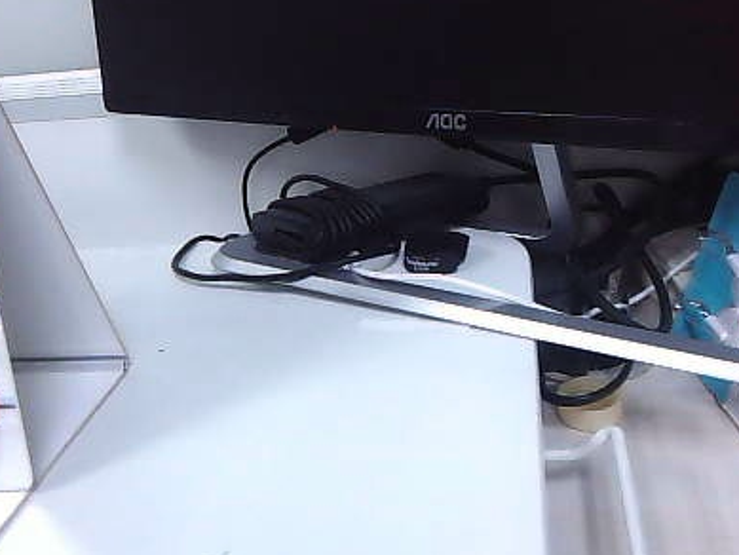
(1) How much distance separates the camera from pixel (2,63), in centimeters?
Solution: 67.6
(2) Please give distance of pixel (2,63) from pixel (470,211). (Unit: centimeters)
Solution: 39.1
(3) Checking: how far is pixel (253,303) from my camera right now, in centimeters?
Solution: 48.7
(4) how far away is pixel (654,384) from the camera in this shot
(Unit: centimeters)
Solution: 47.1
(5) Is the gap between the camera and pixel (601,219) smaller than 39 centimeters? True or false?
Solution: False.
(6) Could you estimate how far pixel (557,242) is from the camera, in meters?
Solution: 0.514
